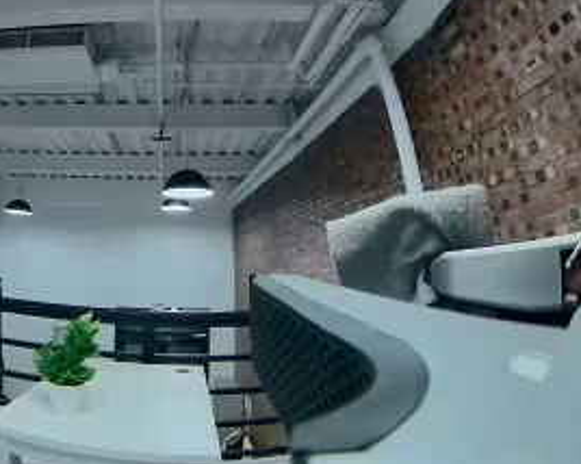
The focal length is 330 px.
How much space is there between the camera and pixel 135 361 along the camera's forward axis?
1.645 metres

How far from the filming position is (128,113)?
3.142 m

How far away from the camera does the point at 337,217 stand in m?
3.211

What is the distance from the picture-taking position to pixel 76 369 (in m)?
0.838

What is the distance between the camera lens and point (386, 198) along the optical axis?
8.265 ft

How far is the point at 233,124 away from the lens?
3.583m
